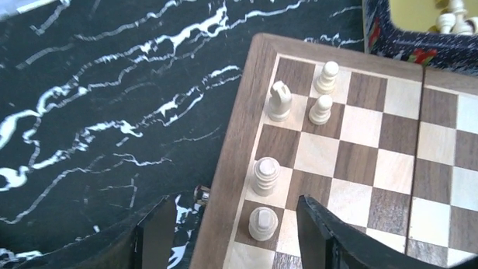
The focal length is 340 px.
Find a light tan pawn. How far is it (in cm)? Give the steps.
Location: (264, 218)
Edges: (249, 223), (277, 225)
Size in the image = √((277 − 249)² + (225 − 223)²) = 28 px
Real size ≈ 1.8 cm
Depth = focal length × real size / size in the image = 340 × 1.8 / 28 = 21.9 cm
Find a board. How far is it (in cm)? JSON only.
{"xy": [400, 163], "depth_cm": 25.2}
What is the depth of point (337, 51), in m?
0.28
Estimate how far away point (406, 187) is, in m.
0.25
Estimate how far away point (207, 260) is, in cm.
23.3
